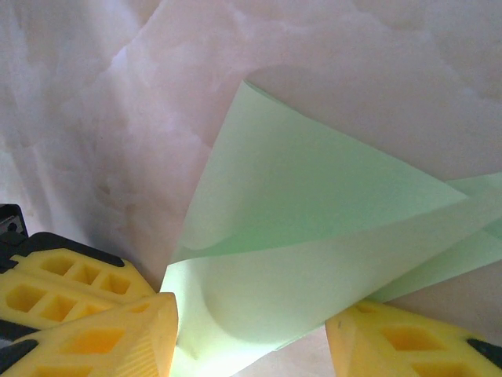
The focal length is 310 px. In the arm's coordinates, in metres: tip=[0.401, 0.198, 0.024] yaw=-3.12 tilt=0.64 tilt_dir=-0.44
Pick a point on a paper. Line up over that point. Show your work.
Paper: at (306, 219)
Spot straight below the gripper: (263, 299)
Gap right in the image ~ 0.014 m
Gap up in the image ~ 0.028 m
Image right, in the arm's axes = (cos(yaw), sin(yaw)) = (cos(-3.12), sin(-3.12)) = (-1.000, -0.022)
Image up, in the arm's axes = (-sin(yaw), cos(yaw)) = (0.022, -1.000)
Move = gap right * image right + gap up * image up = 0.014 * (-1.000, -0.022) + 0.028 * (0.022, -1.000) = (-0.013, -0.028) m
New position = tip + move = (0.401, 0.198) + (-0.013, -0.028) = (0.388, 0.170) m
Distance to move = sqrt((-0.013)**2 + (-0.028)**2) = 0.031 m
Already lined up (within 0.02 m)? 0.031 >= 0.02, so no
